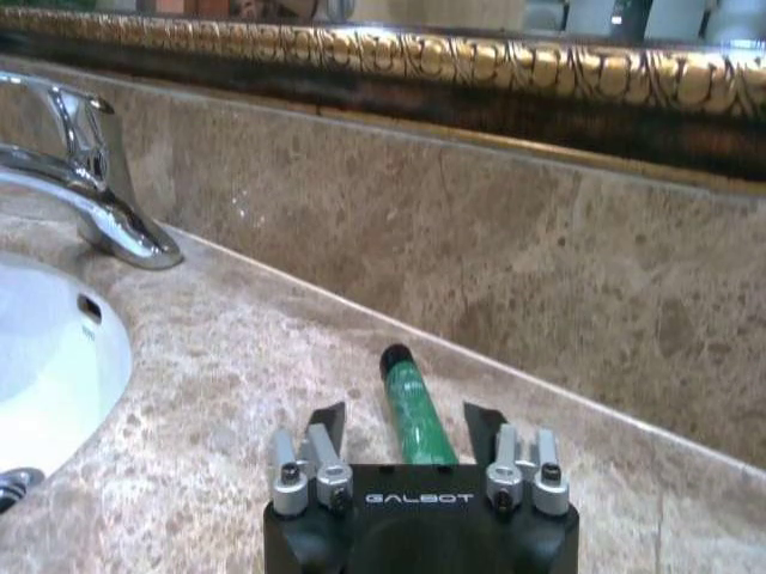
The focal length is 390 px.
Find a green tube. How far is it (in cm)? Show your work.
Position in the image: (414, 408)
Edge pixels: (393, 416), (432, 400)
Span in pixels = √((432 − 393)² + (416 − 400)²) = 42 px
Physical span ≈ 2.4 cm
Distance = focal length × physical span ÷ span in pixels = 390 × 2.4 ÷ 42 = 22.3 cm
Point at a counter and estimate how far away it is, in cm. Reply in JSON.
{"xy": [216, 360], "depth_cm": 27.8}
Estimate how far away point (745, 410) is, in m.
0.239
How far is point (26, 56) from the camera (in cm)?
54.7
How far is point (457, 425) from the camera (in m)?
0.250
